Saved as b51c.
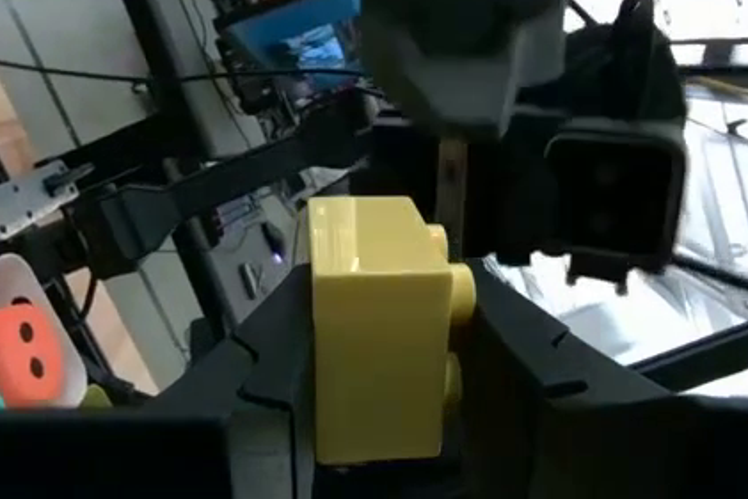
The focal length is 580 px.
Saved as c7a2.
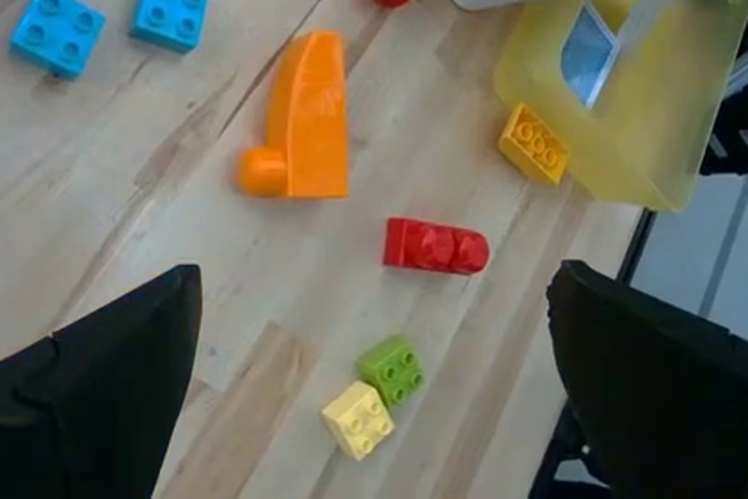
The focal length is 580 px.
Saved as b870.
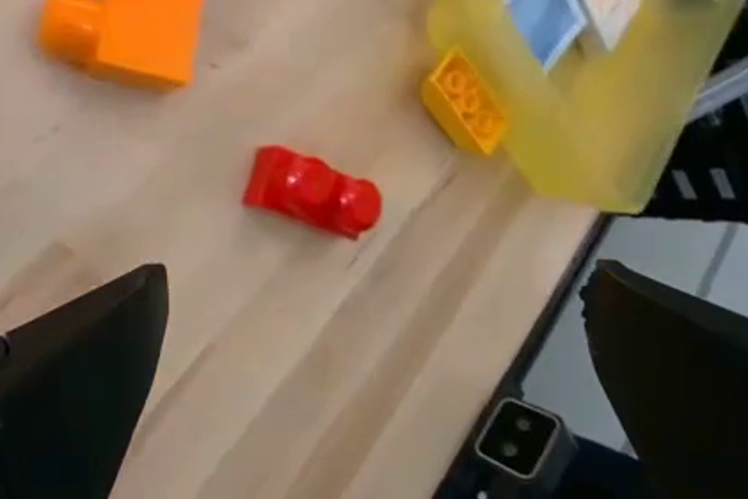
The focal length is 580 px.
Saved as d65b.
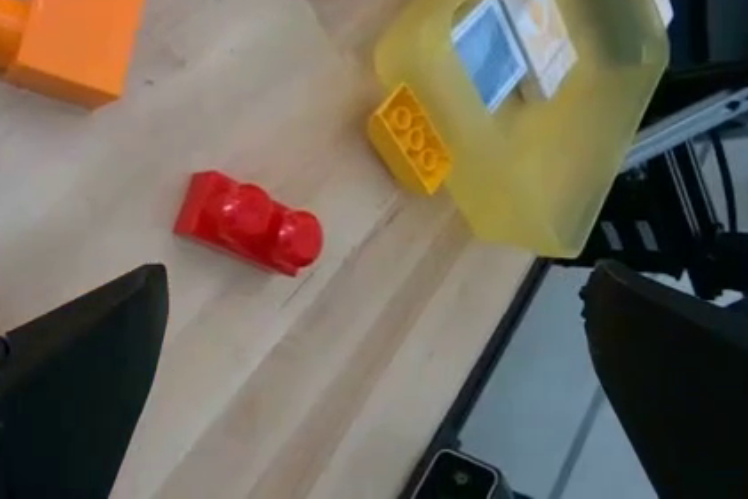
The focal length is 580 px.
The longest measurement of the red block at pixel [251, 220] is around 6.8 centimetres.
